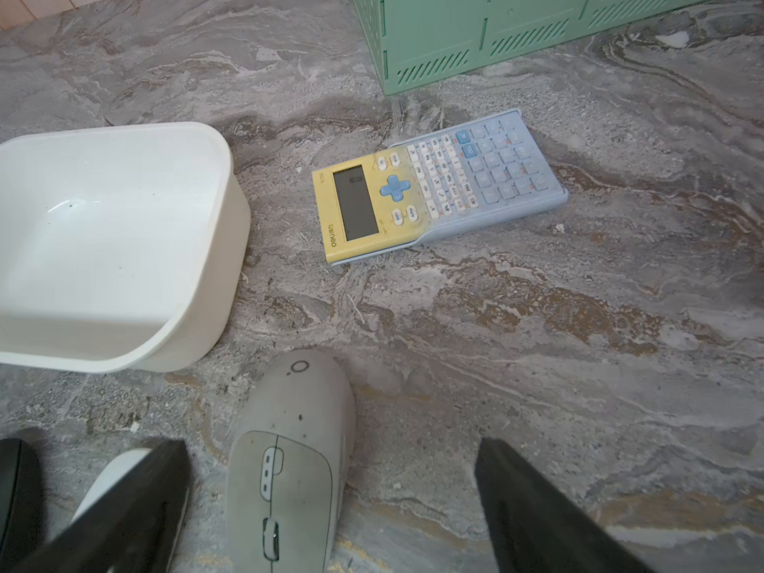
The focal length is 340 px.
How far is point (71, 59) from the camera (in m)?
0.466
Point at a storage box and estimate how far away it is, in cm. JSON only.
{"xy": [451, 15], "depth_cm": 26.4}
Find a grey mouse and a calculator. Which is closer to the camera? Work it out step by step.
Grey mouse: at (294, 435), depth ≈ 17.5 cm
Calculator: at (468, 177), depth ≈ 24.4 cm
Compare the depths: 17.5 < 24.4
Closer: grey mouse
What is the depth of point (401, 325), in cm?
22.7
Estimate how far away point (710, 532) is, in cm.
15.9
